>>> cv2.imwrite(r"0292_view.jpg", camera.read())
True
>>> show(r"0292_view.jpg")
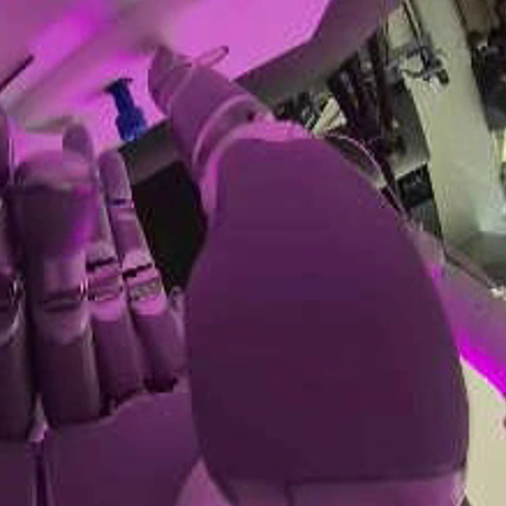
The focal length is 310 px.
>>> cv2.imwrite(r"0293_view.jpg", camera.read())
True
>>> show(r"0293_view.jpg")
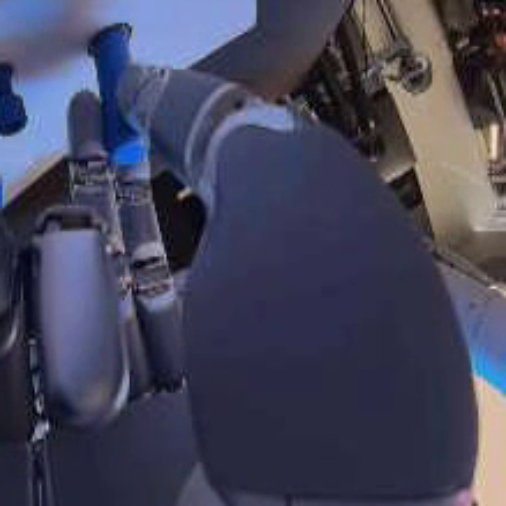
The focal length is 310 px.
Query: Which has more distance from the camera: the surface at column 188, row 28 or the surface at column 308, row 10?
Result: The surface at column 308, row 10.
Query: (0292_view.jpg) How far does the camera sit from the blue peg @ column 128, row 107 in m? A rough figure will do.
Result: 0.12 meters.
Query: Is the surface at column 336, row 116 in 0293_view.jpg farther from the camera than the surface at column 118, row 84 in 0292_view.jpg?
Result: Yes.
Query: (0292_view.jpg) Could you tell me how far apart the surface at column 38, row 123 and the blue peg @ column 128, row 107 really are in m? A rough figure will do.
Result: 0.04 meters.
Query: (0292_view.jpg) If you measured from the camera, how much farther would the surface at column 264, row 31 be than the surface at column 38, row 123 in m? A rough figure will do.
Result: 0.06 meters.
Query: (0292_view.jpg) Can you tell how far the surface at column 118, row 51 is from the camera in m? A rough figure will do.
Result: 0.10 meters.
